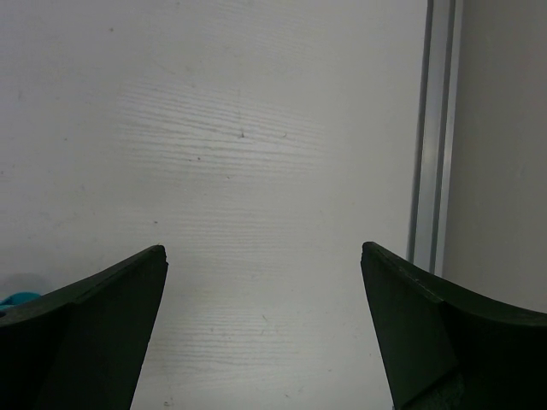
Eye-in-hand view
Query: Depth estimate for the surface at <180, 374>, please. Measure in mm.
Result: roughly 270 millimetres
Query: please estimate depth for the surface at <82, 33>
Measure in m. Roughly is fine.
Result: roughly 0.24 metres
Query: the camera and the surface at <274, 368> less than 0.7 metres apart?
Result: yes
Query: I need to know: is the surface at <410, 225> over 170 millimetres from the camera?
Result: yes
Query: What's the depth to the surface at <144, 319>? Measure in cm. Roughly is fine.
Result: roughly 12 centimetres
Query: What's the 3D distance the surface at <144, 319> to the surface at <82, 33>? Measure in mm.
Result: roughly 225 millimetres
